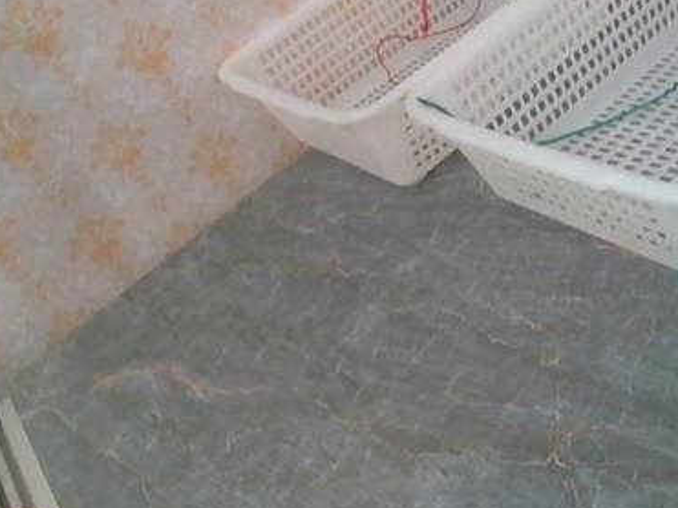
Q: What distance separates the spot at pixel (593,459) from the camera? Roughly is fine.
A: The spot at pixel (593,459) sits about 37 centimeters away.
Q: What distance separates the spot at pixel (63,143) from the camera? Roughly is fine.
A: The spot at pixel (63,143) sits about 67 centimeters away.
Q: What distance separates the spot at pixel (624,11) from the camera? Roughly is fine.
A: The spot at pixel (624,11) sits about 59 centimeters away.
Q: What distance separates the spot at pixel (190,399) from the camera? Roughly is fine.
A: The spot at pixel (190,399) sits about 54 centimeters away.
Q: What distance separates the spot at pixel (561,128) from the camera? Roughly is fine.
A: The spot at pixel (561,128) sits about 58 centimeters away.
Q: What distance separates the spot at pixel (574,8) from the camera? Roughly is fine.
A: The spot at pixel (574,8) sits about 56 centimeters away.
